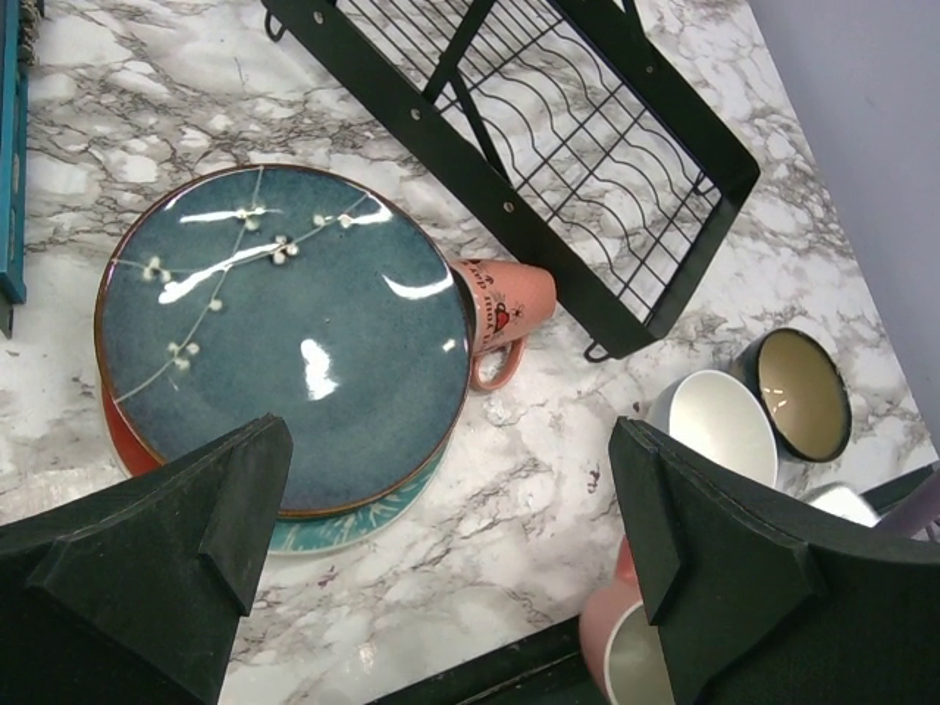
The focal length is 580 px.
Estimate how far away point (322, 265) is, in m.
0.368
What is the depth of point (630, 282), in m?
0.548
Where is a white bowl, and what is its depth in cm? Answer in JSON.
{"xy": [710, 411], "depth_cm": 49.4}
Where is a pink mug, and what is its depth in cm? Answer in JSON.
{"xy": [510, 293], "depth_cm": 39.8}
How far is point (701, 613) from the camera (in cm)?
9.7
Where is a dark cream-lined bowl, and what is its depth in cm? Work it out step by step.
Position in the image: (787, 370)
Edges: (762, 338), (841, 453)
Size in pixels = sqrt((841 - 762)^2 + (453 - 338)^2) = 140 px
Physical size ≈ 12.4 cm
Depth = focal length * physical size / size in pixels = 580 * 12.4 / 140 = 51.4 cm
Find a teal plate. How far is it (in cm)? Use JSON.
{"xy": [328, 535], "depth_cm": 33.5}
